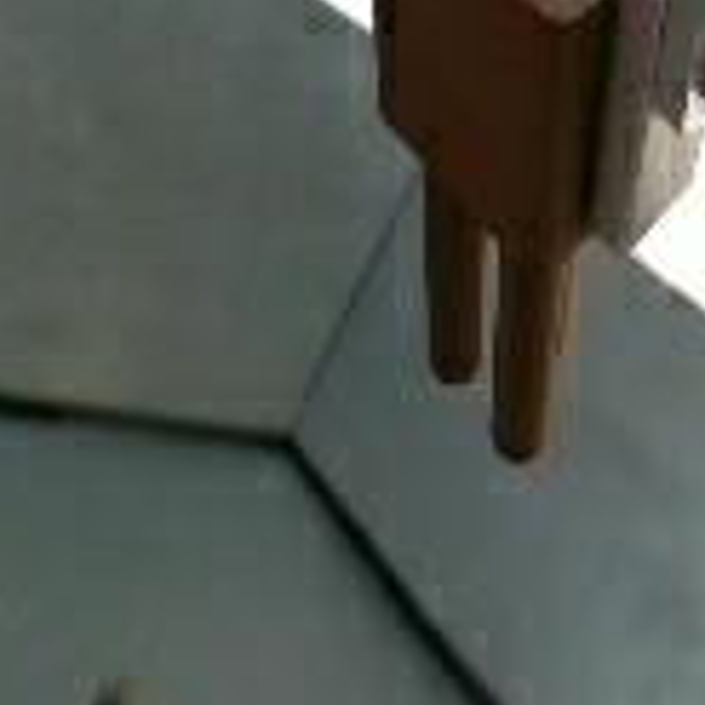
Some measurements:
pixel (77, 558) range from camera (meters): 0.33
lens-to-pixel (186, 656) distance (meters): 0.32
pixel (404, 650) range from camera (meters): 0.39
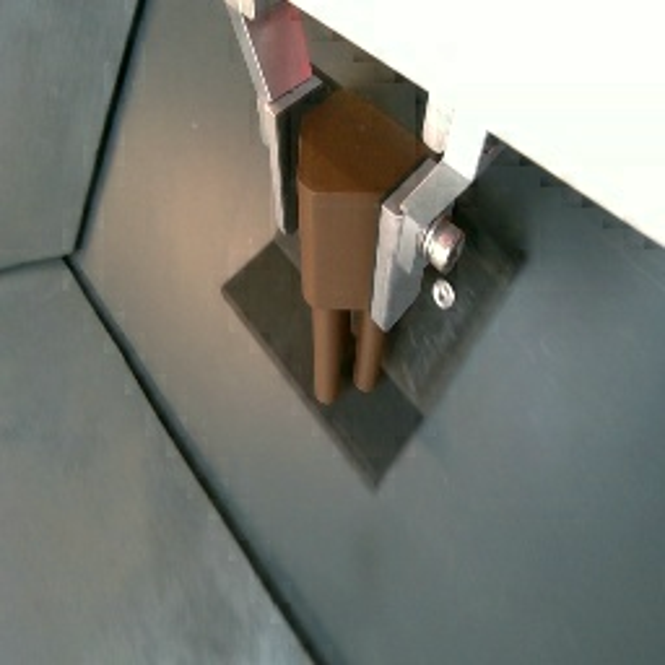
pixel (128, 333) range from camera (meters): 0.34
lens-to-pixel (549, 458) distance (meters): 0.19
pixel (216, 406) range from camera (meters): 0.30
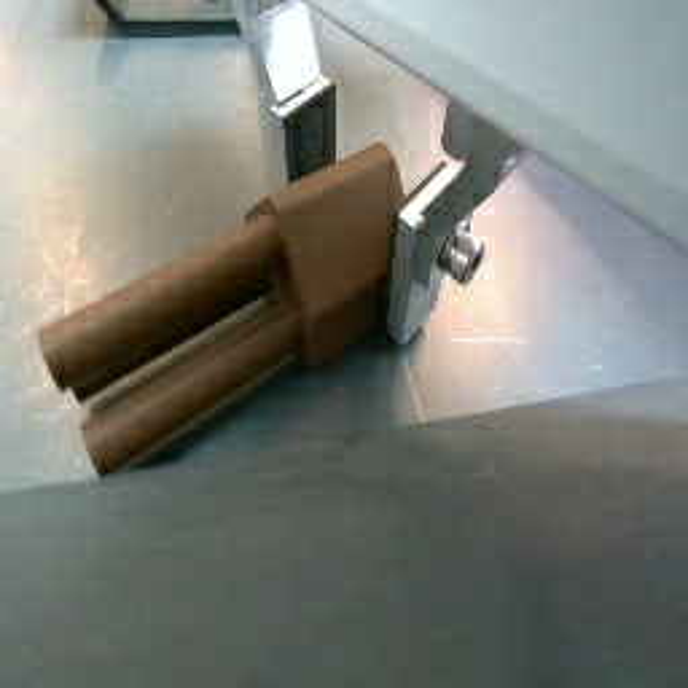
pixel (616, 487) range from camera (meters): 0.07
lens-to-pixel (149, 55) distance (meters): 0.22
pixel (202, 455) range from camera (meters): 0.12
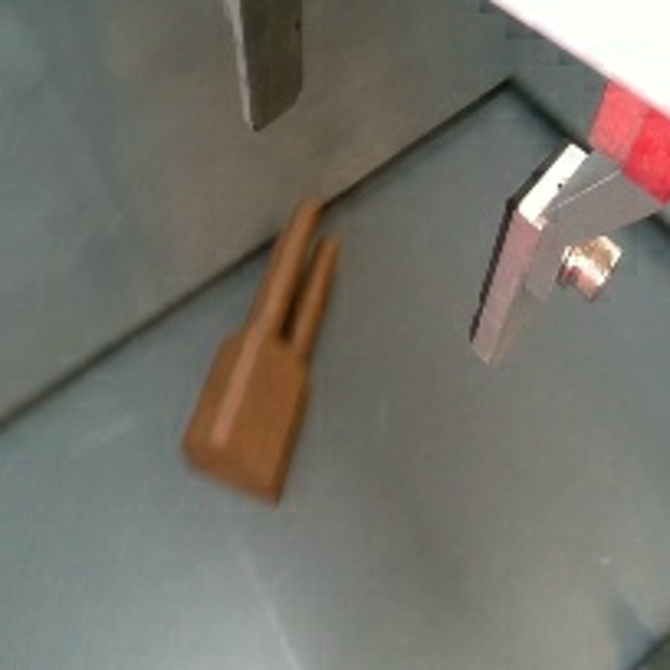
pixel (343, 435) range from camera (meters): 0.23
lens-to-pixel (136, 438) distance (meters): 0.23
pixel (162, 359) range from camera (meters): 0.24
